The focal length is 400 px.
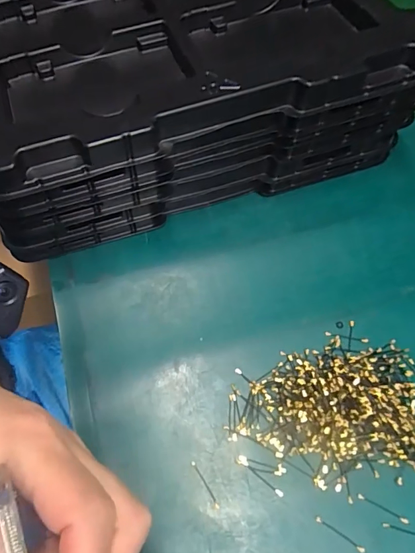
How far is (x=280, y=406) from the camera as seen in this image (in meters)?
0.26

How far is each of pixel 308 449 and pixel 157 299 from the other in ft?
0.44

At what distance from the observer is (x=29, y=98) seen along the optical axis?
288 mm

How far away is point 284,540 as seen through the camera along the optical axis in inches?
9.31

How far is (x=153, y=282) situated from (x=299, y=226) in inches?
4.96

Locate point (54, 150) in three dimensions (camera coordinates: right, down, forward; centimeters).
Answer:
(-9.7, -8.0, 23.8)

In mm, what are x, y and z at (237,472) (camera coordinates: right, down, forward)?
(16, 115, 249)

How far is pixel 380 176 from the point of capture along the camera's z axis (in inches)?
14.14

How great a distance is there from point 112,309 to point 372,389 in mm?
178

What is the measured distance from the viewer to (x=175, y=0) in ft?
1.19

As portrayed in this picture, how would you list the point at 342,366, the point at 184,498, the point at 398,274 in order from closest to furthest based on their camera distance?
the point at 184,498 < the point at 342,366 < the point at 398,274

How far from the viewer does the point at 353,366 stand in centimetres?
28.0

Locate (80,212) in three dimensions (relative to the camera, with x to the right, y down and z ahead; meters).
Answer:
(-0.093, -0.047, 0.278)

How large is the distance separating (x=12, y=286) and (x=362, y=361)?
0.22 m

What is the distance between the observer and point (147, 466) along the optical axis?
24.5cm

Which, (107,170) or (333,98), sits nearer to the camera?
(107,170)

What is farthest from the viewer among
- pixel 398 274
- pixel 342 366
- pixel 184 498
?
pixel 398 274

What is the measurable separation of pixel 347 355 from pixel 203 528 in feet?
0.46

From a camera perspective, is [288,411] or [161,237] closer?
[288,411]

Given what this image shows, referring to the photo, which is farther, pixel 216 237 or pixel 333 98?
pixel 216 237

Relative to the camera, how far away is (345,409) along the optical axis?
0.866 ft

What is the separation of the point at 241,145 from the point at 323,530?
0.25 meters

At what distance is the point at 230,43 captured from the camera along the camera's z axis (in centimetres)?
32.6
